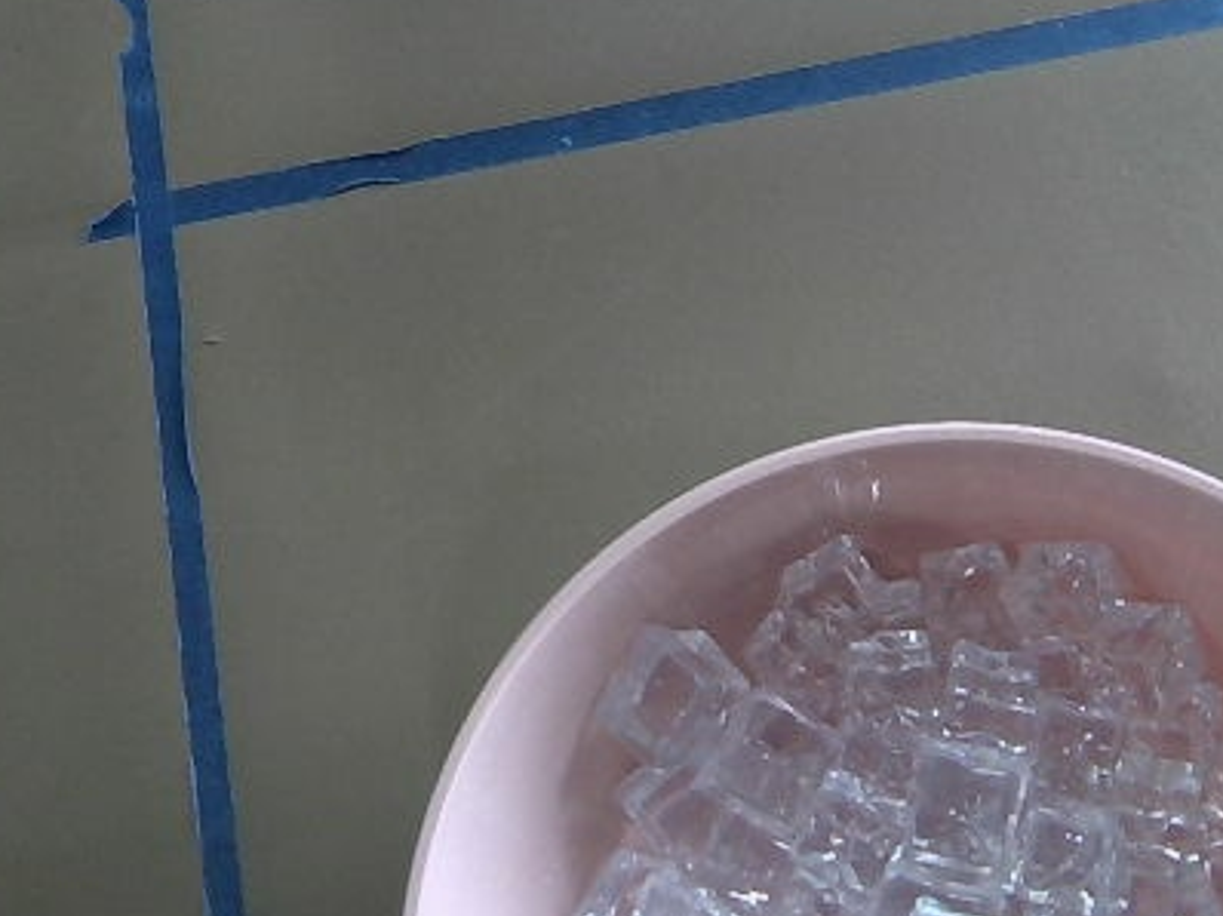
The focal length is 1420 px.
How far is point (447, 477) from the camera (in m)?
0.366
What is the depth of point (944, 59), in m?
0.362
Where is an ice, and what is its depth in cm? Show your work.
Location: (677, 683)
Opposite edges: (627, 741), (708, 641)
Size in pixels = √((708 − 627)² + (741 − 641)²) = 129 px
Physical size ≈ 2.8 cm
Depth = focal length × physical size ÷ size in pixels = 1420 × 2.8 ÷ 129 = 30.8 cm
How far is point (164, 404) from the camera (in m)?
0.378
